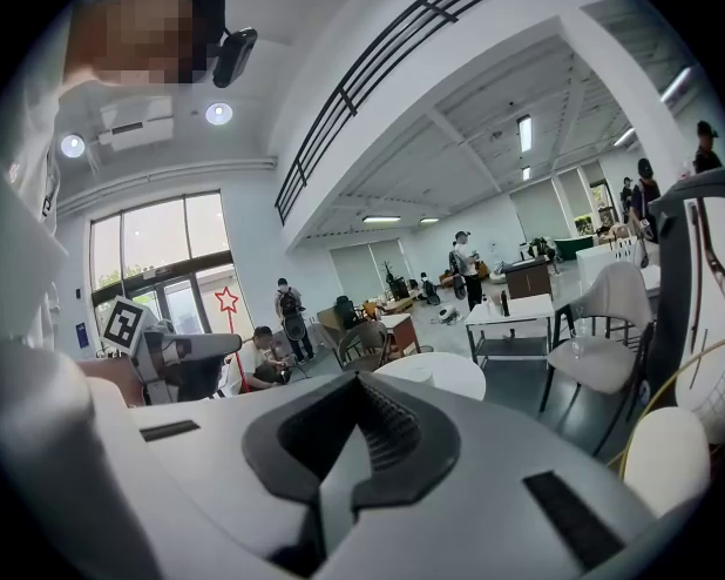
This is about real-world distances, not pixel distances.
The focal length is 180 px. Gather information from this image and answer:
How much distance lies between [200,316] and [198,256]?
132.3cm

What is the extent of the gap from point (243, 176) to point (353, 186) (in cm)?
339.8

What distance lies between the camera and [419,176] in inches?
113.83

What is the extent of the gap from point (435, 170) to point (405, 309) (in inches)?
158.64

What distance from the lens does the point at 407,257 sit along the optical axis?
671.9 centimetres

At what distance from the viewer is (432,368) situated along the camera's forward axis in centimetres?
72.5

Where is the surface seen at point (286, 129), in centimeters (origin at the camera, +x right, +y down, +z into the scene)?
(-168.2, -353.9, 289.8)

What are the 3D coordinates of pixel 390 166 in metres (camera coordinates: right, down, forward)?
(0.429, -1.912, 2.373)

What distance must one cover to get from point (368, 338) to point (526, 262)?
10.395ft

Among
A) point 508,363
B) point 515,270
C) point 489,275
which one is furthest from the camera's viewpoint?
point 489,275

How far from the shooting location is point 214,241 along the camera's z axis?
130.01 inches

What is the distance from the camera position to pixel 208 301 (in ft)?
10.197

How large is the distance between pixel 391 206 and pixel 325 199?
82.55 inches

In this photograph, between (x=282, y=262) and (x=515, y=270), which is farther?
(x=282, y=262)

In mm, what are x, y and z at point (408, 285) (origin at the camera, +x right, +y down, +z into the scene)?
(1678, -146, 6277)

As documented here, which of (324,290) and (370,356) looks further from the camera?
(324,290)

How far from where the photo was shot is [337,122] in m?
1.870

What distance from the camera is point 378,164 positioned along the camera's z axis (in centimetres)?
228.7

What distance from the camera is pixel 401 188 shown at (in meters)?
3.249

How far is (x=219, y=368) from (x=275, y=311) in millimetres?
4011

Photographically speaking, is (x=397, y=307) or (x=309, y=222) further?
(x=397, y=307)

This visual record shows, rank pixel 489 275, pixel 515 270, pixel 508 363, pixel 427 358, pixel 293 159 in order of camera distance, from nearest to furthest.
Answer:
pixel 427 358
pixel 508 363
pixel 515 270
pixel 293 159
pixel 489 275

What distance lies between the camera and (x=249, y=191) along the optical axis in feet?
12.206
